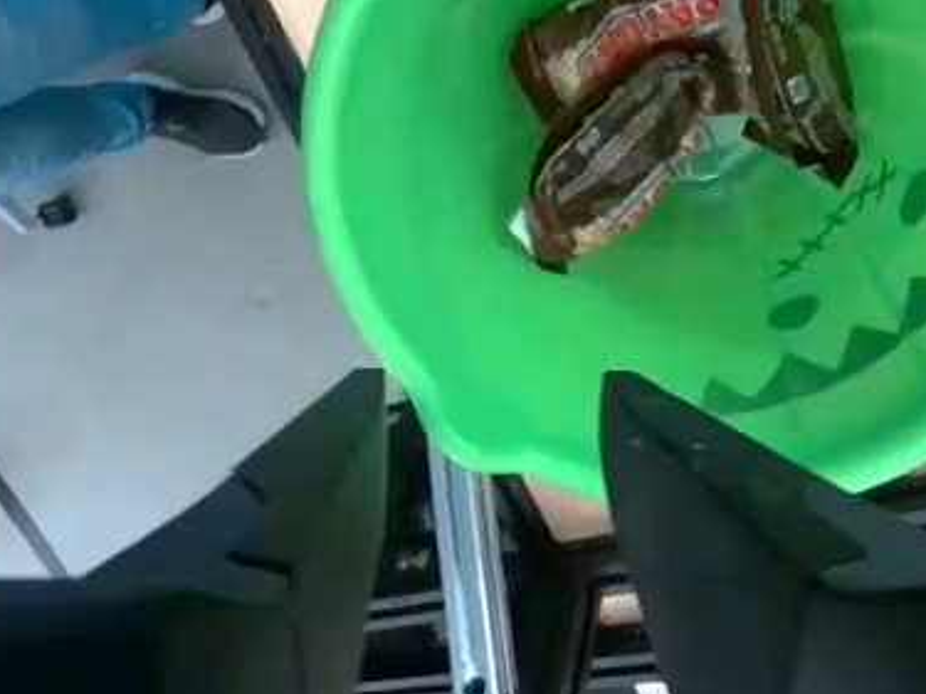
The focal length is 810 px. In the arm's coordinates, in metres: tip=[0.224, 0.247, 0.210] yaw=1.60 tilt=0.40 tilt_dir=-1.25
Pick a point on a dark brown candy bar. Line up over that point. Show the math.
Dark brown candy bar: pixel (625, 137)
Going straight down, the gripper lands at: (682, 106)
Error right in the picture ~ -0.016 m
Error up in the picture ~ -0.013 m
Picture right, in the arm's axes = (cos(yaw), sin(yaw)) = (cos(1.60), sin(1.60)) = (-0.029, 1.000)
Picture up, in the arm's axes = (-sin(yaw), cos(yaw)) = (-1.000, -0.029)
Move = error right * picture right + error up * picture up = -0.016 * (-0.029, 1.000) + (-0.013) * (-1.000, -0.029) = (0.013, -0.016) m
Target = tip + move = (0.224, 0.247) + (0.013, -0.016) = (0.237, 0.231) m
Length of the move = sqrt(0.013**2 + (-0.016)**2) = 0.021 m
Lined up to begin with (within 0.02 m)? 0.021 >= 0.02, so no
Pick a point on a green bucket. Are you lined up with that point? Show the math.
Green bucket: pixel (855, 312)
Going straight down, the gripper lands at: (682, 106)
Error right in the picture ~ 0.057 m
Error up in the picture ~ -0.039 m
Picture right, in the arm's axes = (cos(yaw), sin(yaw)) = (cos(1.60), sin(1.60)) = (-0.029, 1.000)
Picture up, in the arm's axes = (-sin(yaw), cos(yaw)) = (-1.000, -0.029)
Move = error right * picture right + error up * picture up = 0.057 * (-0.029, 1.000) + (-0.039) * (-1.000, -0.029) = (0.037, 0.058) m
Target = tip + move = (0.224, 0.247) + (0.037, 0.058) = (0.261, 0.305) m
Length of the move = sqrt(0.037**2 + 0.058**2) = 0.069 m
Lined up (within 0.02 m)? 0.069 >= 0.02, so no
